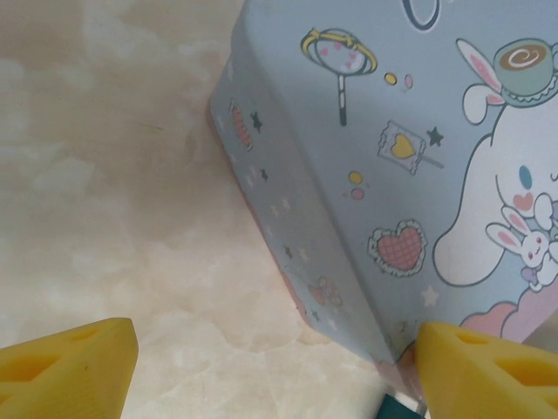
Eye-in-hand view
The nearer to the camera, of the spot at (144, 368) and the cartoon tin located at (349, 175), is the cartoon tin located at (349, 175).
From the viewpoint of this photo, the spot at (204, 364) is six inches away.
The actual distance between the cartoon tin located at (349, 175) and the spot at (187, 381) is close to four inches.
The estimated depth of the spot at (231, 14) from the camera is six inches.
The camera sees the spot at (114, 145) at a depth of six inches.
